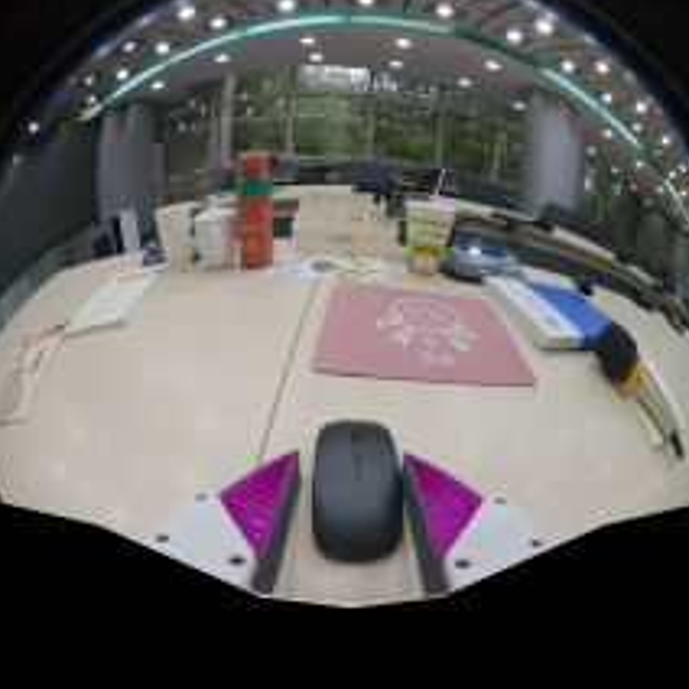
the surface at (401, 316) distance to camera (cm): 37.5
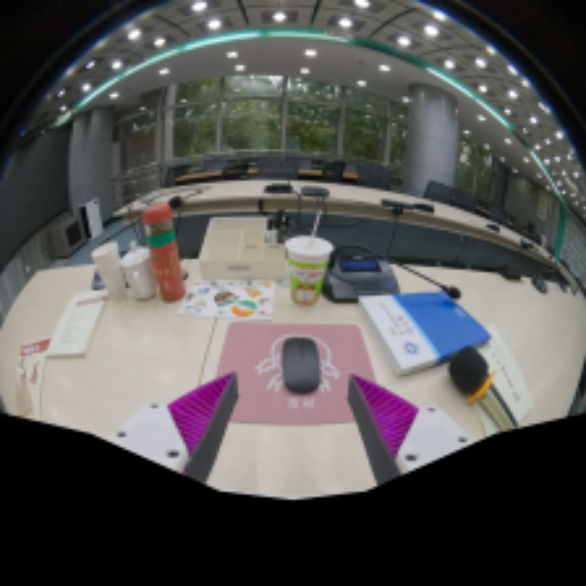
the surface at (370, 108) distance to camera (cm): 375.9
